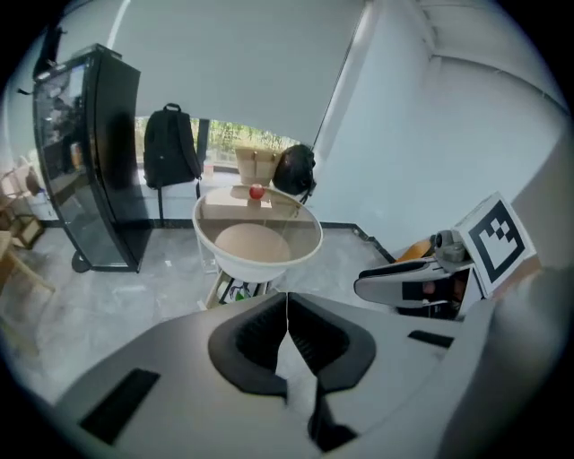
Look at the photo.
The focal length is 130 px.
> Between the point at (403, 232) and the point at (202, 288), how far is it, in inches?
Roughly 82.1 inches.
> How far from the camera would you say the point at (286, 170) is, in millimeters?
The depth is 970 millimeters.
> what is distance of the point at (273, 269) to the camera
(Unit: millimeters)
It's 450 millimeters away.
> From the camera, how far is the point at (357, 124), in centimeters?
It's 91.2 centimeters away.
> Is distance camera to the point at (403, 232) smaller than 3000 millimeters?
Yes
